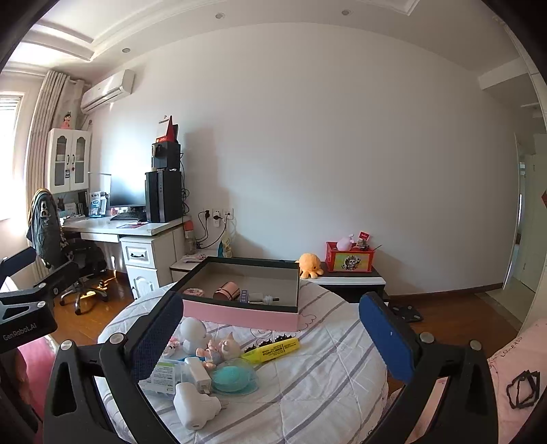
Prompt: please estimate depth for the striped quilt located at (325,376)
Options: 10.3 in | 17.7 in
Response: 10.3 in

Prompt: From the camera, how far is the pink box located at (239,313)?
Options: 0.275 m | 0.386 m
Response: 0.386 m

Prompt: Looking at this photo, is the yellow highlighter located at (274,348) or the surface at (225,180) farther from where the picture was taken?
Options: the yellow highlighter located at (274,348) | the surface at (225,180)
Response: the surface at (225,180)

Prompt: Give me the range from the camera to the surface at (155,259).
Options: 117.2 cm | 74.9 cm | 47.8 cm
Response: 117.2 cm

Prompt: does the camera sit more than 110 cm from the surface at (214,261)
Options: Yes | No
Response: No

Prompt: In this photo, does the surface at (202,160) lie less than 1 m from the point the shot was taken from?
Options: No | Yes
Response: No

